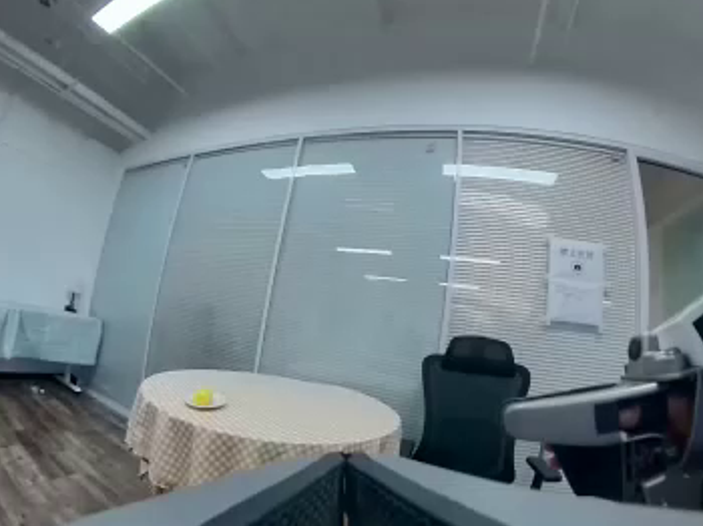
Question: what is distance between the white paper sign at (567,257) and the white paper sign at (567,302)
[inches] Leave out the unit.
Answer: 9.5

